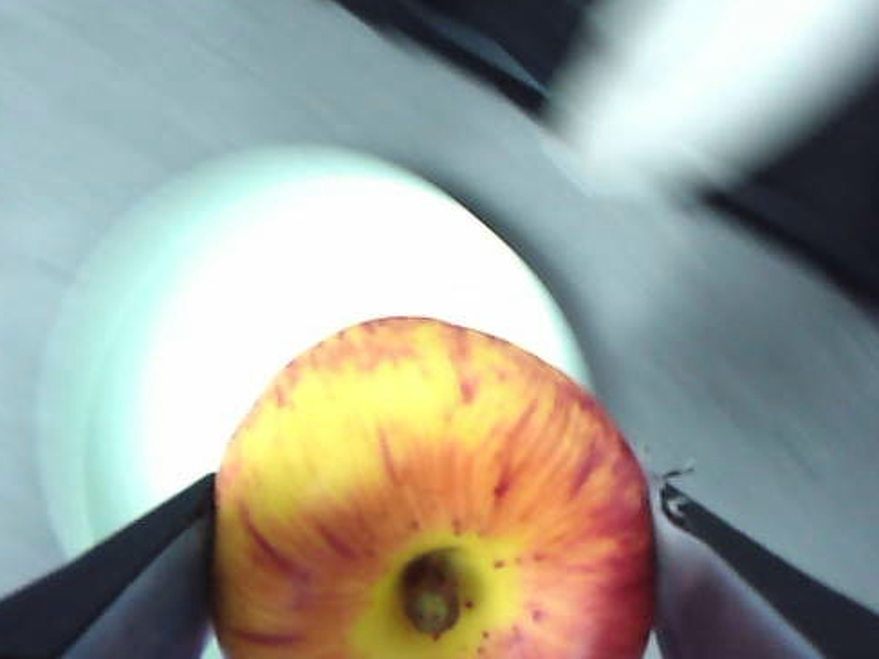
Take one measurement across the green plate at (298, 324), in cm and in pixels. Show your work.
Real size ~ 20.6 cm
Edge pixels: (36, 393), (503, 241)
Size in the image = sqrt((503 - 36)**2 + (393 - 241)**2) = 491 px
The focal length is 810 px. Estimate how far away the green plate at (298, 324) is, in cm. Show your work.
Distance = focal length * real size / size in the image = 810 * 20.6 / 491 = 34.0 cm
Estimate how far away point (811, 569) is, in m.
0.285
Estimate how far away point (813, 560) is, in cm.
28.5
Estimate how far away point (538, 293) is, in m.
0.302
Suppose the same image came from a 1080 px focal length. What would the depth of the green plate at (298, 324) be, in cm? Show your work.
Distance = focal length * real size / size in the image = 1080 * 20.6 / 491 = 45.3 cm
